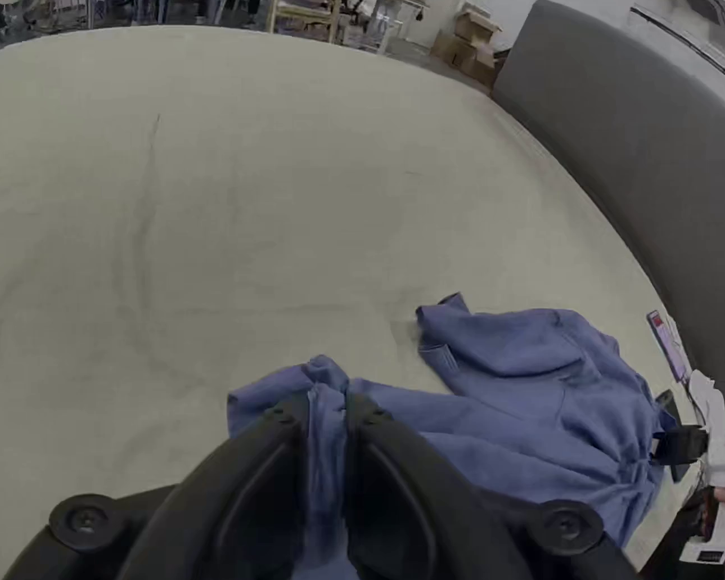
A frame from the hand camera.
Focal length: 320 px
Query: Which one is closer up, the spot at pixel (99, 162) or the spot at pixel (482, 34)?
(A) the spot at pixel (482, 34)
(B) the spot at pixel (99, 162)
Result: B
Query: What depth would a depth sensor at the camera report for the spot at pixel (510, 171)?
(A) 0.632m
(B) 0.371m
Result: A
Query: Say the depth of the spot at pixel (107, 179).
(A) 0.541m
(B) 0.132m
(C) 0.267m
(D) 0.065m
Result: C
Query: The spot at pixel (458, 106) — depth?
(A) 0.180m
(B) 0.084m
(C) 0.386m
(D) 0.825m
Result: D
Query: Is it the spot at pixel (498, 328) or the spot at pixel (575, 320) that's farther from the camera?
(A) the spot at pixel (498, 328)
(B) the spot at pixel (575, 320)
Result: B
Query: Distance from the spot at pixel (99, 162) to the spot at pixel (482, 34)?
(A) 24.857m
(B) 15.821m
(C) 6.410m
(D) 10.070m
Result: C
